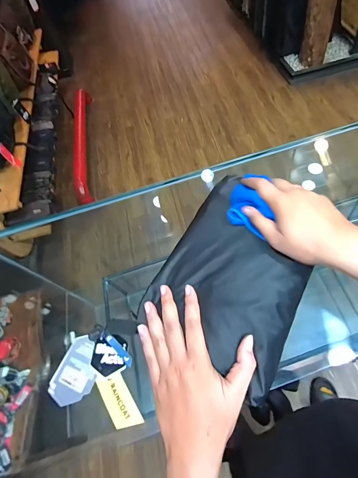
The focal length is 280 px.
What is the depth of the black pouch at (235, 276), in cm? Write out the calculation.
Edges: (237, 175), (140, 323)
Real size ≈ 26.4 cm
Size in pixels = √((237 − 140)² + (323 − 175)²) = 177 px
Depth = focal length × real size / size in pixels = 280 × 26.4 / 177 = 41.8 cm
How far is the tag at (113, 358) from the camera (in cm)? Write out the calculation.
Edges: (105, 333), (105, 377)
Real size ≈ 6.5 cm
Size in pixels = 377 − 333 = 44 px
Depth = focal length × real size / size in pixels = 280 × 6.5 / 44 = 41.4 cm
